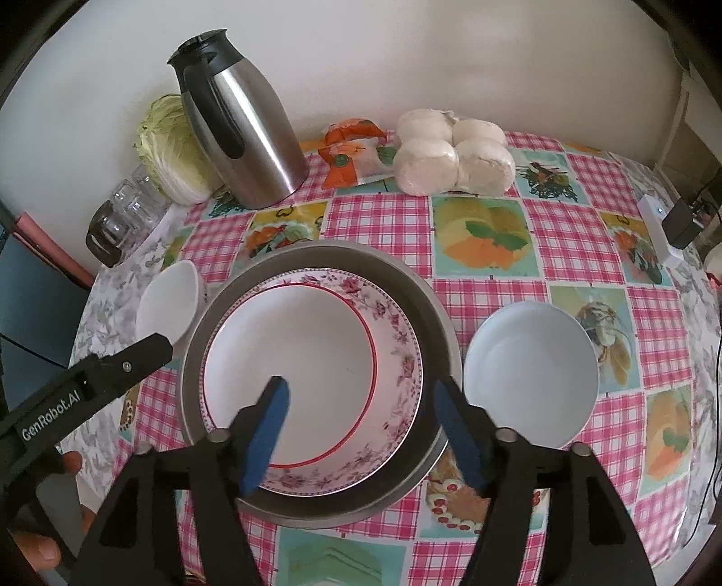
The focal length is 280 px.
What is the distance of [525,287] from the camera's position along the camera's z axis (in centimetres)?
24.5

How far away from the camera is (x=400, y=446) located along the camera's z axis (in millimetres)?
162

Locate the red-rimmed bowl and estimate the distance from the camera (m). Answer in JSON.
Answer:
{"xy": [293, 361], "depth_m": 0.236}

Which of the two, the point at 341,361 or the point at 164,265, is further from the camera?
the point at 164,265

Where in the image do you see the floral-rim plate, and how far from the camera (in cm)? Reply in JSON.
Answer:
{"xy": [397, 361], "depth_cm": 20.5}

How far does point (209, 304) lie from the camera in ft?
0.781

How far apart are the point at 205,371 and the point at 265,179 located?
265 millimetres

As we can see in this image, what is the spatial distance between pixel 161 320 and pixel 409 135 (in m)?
0.377

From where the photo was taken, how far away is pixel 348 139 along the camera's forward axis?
1.159ft

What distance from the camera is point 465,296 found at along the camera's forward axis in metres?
0.256

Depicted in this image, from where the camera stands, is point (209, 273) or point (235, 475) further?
point (209, 273)

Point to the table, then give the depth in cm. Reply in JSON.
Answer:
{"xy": [582, 212], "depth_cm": 26.3}

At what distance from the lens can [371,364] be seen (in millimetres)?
218

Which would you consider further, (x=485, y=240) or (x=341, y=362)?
(x=485, y=240)

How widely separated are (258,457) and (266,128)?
0.357m

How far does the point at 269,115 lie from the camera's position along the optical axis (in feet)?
0.898

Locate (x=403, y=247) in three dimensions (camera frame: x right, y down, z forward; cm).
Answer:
(4.7, -6.8, 29.2)

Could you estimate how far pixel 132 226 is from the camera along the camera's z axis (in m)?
0.395

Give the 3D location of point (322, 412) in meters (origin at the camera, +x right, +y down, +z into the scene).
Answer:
(-0.031, 0.084, 0.214)

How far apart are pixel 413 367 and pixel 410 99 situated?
442 millimetres
